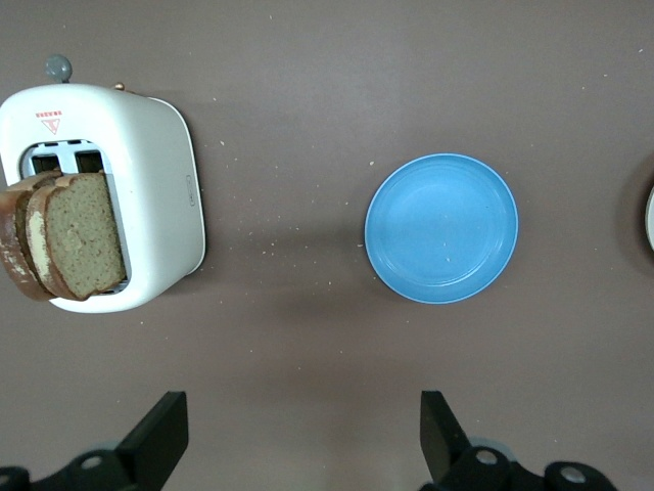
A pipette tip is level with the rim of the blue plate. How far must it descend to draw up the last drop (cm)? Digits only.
1.6
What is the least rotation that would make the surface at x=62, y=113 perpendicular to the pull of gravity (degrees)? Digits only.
4
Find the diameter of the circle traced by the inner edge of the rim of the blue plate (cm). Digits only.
18.8
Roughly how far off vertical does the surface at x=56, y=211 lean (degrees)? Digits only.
7
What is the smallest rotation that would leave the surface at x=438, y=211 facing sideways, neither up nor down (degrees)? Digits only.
89
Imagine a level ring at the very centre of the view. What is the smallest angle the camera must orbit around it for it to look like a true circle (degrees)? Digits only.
14
